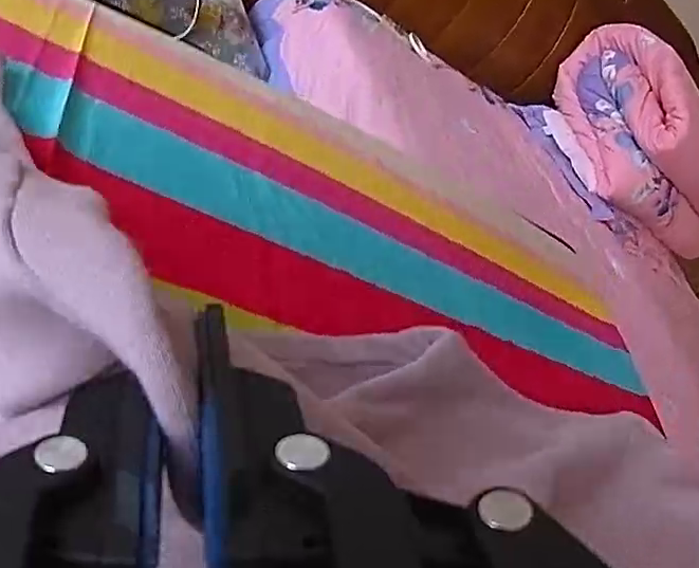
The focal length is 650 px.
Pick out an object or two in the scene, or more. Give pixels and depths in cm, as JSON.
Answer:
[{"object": "rainbow-striped blanket", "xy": [293, 201], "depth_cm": 45.1}, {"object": "rolled pink quilt", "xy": [652, 127], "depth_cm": 151.2}]

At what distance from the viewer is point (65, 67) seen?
371 mm

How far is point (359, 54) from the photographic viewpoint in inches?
45.84

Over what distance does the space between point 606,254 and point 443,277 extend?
102.6 cm

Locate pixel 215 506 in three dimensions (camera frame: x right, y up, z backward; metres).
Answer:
(-0.015, -0.028, -0.079)

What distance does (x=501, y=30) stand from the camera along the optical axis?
1.65m

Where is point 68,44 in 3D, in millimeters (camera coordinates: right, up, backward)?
(-186, 159, -387)

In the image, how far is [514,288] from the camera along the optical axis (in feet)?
2.03

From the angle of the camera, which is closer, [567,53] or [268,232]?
[268,232]

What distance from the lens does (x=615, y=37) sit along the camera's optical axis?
1.66m

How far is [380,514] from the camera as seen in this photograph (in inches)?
3.00

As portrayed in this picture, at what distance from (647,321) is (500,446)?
106.1 cm

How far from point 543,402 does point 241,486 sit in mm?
475

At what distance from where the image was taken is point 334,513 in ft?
0.25

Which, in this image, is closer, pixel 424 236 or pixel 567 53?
pixel 424 236

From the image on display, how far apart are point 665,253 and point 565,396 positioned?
61.84 inches

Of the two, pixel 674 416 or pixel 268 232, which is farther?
pixel 674 416

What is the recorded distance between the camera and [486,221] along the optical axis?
26.71 inches
